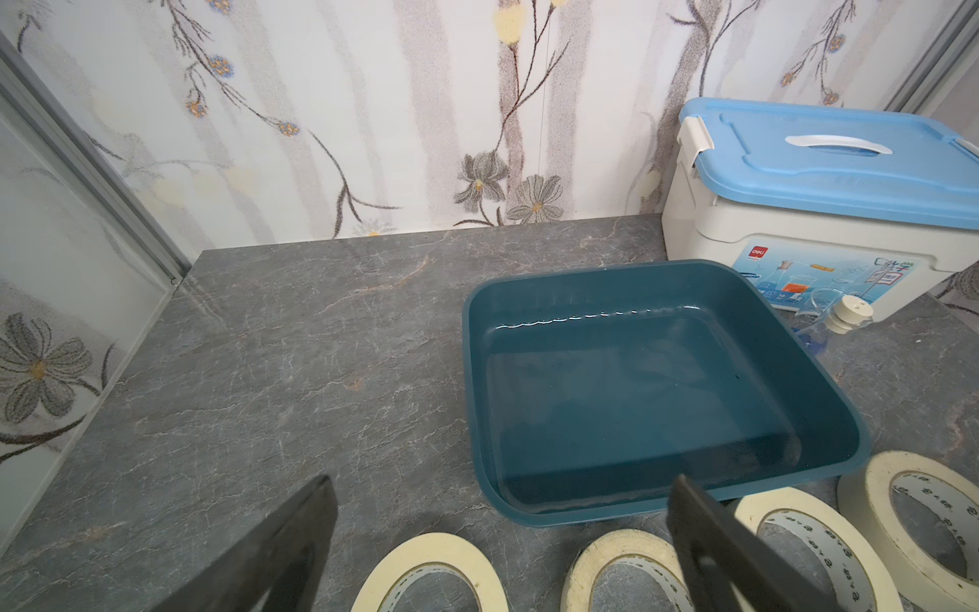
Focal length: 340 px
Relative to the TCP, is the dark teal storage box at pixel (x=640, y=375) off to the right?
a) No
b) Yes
b
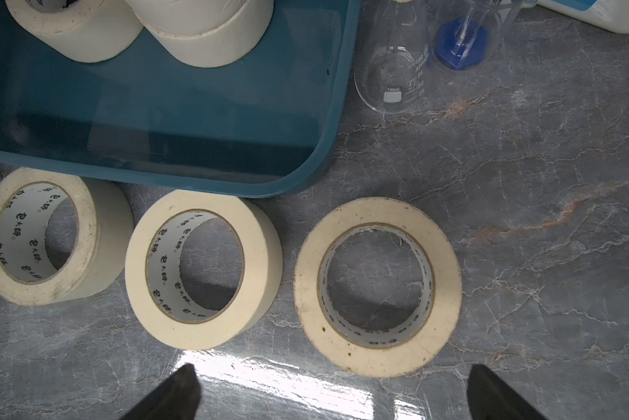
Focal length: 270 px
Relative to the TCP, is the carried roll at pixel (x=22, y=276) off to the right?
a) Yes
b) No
b
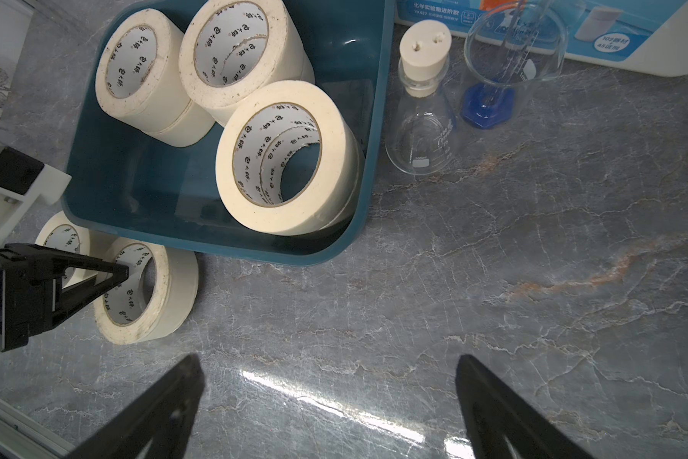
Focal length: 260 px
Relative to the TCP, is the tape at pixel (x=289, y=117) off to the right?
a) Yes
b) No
b
